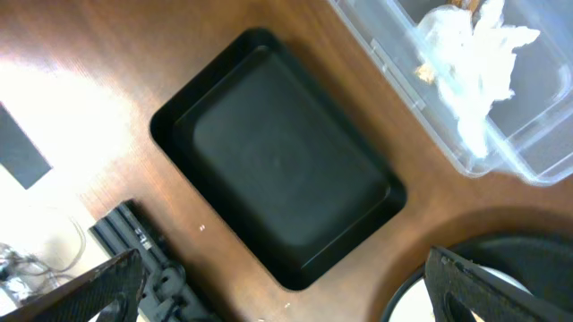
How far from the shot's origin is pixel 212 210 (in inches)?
13.66

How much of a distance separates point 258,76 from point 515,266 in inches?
15.71

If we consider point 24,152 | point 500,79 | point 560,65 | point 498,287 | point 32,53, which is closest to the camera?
point 498,287

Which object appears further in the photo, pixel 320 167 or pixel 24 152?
pixel 24 152

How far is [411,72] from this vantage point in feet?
1.14

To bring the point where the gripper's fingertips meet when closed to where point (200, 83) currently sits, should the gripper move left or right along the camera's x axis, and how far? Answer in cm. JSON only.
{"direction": "left", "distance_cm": 10.3}

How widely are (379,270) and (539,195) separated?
0.22 meters

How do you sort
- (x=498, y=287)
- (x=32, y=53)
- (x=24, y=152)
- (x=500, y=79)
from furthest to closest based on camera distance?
(x=24, y=152) → (x=32, y=53) → (x=500, y=79) → (x=498, y=287)

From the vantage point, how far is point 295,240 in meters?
0.38

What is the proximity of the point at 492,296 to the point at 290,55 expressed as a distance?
1.041 feet

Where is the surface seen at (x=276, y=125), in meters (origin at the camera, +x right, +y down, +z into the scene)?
(-0.015, -0.046, 0.369)

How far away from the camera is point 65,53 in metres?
0.38

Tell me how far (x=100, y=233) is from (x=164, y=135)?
14.9cm

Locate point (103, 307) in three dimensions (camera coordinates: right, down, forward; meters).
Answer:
(-0.048, 0.038, 0.075)

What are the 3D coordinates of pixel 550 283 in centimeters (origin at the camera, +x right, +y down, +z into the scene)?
(32.5, 15.2, 35.8)

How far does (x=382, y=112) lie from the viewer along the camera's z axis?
14.34 inches

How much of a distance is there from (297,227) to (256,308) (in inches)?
4.79

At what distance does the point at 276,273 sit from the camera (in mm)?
358

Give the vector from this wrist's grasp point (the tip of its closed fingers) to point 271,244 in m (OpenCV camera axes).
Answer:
(-0.020, 0.073, 0.281)

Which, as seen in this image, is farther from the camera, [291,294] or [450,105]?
[291,294]

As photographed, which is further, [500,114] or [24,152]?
[24,152]

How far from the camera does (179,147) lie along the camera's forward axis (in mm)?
374

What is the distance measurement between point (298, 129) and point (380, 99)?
0.359 feet

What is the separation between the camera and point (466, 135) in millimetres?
343

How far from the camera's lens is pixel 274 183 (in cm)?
37.2

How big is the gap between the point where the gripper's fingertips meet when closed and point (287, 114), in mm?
288

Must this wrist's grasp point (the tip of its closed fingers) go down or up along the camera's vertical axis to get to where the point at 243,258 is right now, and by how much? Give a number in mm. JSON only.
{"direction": "down", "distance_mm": 93}
